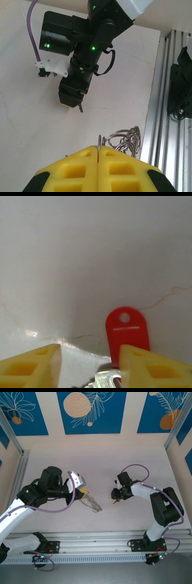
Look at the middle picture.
[request] Does the direction the gripper faces take it within 0.04 metres of the red-headed key at (126, 332)?
[reply] yes
[request] Estimate the camera's range to the red-headed key at (126, 332). [meters]
[reply] Roughly 0.093 metres.
